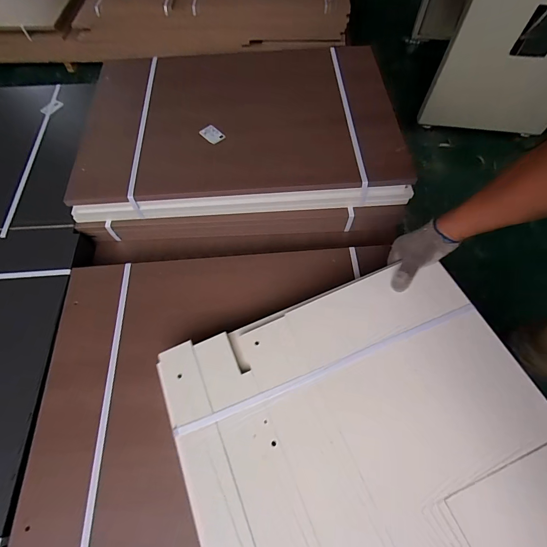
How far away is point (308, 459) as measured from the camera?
467 mm

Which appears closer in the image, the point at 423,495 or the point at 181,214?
the point at 423,495

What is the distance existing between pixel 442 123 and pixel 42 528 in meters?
1.97

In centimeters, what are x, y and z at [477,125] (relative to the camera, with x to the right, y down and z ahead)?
(99.3, -72.0, 157.4)

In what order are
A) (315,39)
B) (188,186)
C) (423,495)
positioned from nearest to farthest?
(423,495)
(188,186)
(315,39)

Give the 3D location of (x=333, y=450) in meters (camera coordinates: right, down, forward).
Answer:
(0.087, 0.257, 0.469)

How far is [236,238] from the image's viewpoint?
0.84 m

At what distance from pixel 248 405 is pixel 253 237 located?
454mm

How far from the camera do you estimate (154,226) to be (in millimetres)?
803

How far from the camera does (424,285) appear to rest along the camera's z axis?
1.855ft

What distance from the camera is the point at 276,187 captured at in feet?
2.40

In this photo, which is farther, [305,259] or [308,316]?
[305,259]

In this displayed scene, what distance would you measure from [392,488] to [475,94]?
5.380 ft

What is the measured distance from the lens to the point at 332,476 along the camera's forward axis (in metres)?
0.46

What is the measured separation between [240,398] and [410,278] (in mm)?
351

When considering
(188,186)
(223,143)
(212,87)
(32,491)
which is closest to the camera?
(32,491)

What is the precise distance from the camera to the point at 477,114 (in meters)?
1.52

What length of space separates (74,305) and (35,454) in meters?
0.27

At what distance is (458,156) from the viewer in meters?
1.59

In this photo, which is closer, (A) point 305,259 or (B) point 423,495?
(B) point 423,495

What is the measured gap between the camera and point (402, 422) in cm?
48.0

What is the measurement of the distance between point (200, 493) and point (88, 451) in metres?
0.26

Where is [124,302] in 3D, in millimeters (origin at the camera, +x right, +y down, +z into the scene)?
(-295, 58, 640)
